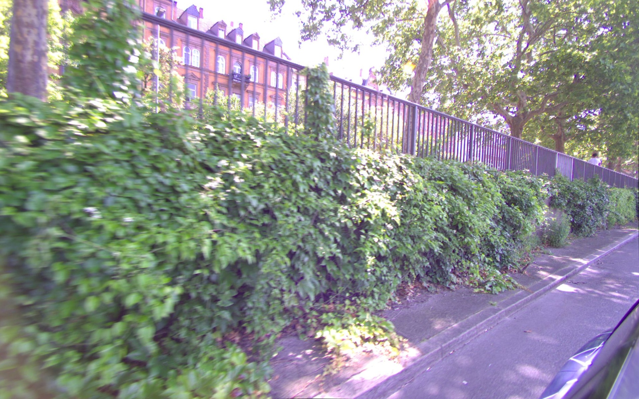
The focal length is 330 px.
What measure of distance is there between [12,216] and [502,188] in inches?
257

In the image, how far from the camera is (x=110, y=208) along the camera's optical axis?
174cm

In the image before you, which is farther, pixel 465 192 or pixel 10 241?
pixel 465 192

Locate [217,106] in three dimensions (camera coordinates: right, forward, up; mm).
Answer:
(-894, 3032, 789)

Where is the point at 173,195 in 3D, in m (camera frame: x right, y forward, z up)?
(-0.95, 2.22, 0.00)

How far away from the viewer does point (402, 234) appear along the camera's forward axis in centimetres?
408

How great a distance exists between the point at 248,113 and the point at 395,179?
78.2 inches

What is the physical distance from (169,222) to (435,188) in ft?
11.8

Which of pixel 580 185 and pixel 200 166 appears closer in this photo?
pixel 200 166

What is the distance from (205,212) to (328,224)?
60.1 inches

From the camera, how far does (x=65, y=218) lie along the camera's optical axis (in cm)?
161

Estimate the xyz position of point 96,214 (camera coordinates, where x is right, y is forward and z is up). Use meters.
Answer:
(-1.11, 1.68, -0.09)

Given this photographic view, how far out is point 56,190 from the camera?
65.2 inches

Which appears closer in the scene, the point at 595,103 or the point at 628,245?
the point at 628,245

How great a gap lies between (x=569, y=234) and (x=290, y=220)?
11386mm

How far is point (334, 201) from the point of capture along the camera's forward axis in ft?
11.3

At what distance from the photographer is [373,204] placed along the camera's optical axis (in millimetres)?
3739

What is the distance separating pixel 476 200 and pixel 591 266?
4.13 metres

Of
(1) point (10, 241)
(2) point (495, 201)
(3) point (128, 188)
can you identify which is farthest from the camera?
(2) point (495, 201)

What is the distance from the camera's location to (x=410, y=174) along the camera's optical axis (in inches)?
166

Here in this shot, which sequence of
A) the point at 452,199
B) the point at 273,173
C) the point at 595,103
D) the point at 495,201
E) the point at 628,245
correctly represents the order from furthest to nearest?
the point at 595,103 → the point at 628,245 → the point at 495,201 → the point at 452,199 → the point at 273,173

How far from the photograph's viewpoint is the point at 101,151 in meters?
1.82

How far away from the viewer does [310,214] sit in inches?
125
